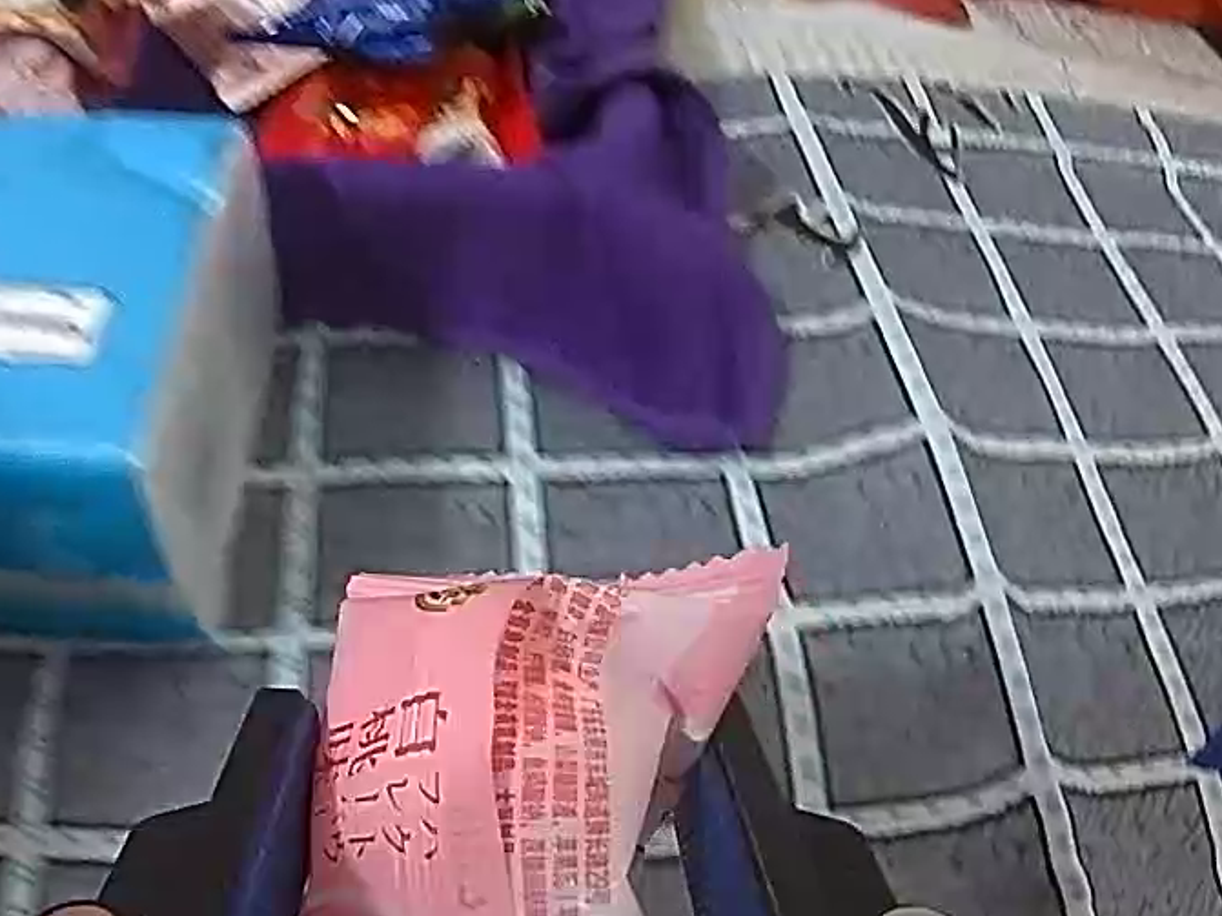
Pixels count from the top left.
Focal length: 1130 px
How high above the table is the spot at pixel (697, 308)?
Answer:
18 millimeters.
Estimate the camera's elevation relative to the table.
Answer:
162 millimeters.
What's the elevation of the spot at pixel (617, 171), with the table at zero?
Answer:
36 millimeters.
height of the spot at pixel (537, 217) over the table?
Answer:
32 millimeters.
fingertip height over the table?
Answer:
43 millimeters.
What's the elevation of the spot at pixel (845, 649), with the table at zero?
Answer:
0 millimeters.
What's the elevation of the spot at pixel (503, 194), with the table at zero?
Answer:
35 millimeters.
